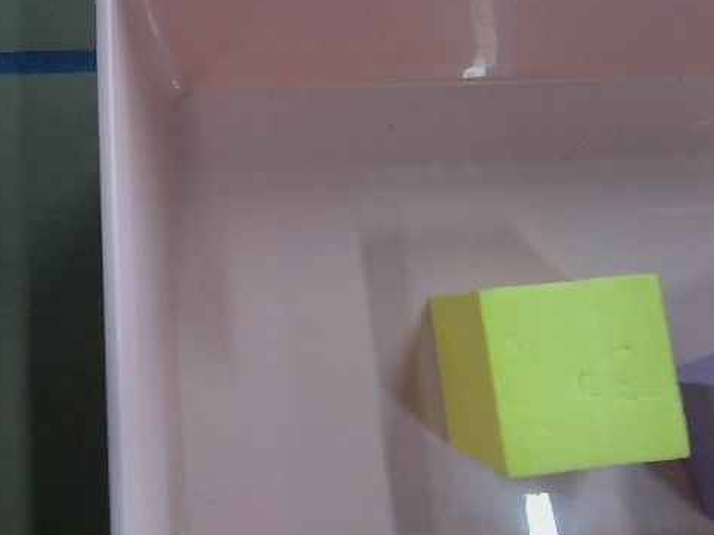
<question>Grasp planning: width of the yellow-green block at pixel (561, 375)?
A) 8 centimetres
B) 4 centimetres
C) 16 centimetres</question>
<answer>A) 8 centimetres</answer>
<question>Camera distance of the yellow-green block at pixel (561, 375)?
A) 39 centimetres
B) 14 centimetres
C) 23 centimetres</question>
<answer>C) 23 centimetres</answer>
